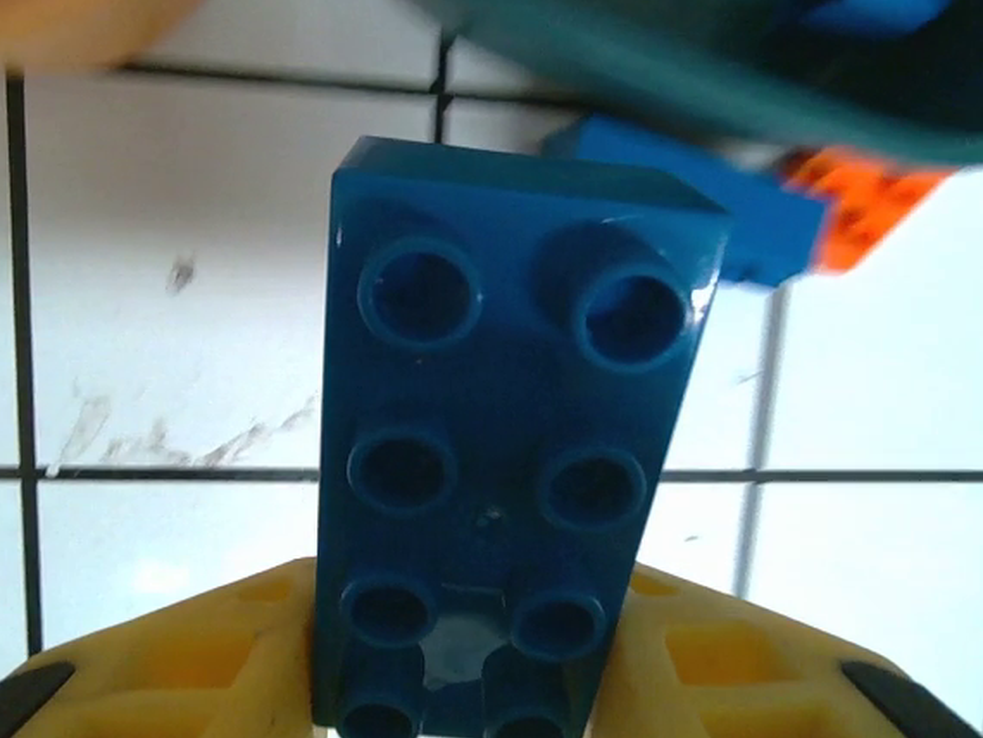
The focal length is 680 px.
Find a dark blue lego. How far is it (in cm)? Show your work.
Location: (519, 299)
Opposite edges: (322, 438), (658, 476)
Span in the image = √((658 − 322)² + (476 − 438)²) = 338 px
True span ≈ 3.0 cm
Distance from the camera = focal length × true span ÷ span in the image = 680 × 3.0 ÷ 338 = 6.0 cm
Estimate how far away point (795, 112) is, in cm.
11.5
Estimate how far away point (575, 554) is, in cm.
6.5
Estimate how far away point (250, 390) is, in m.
0.17
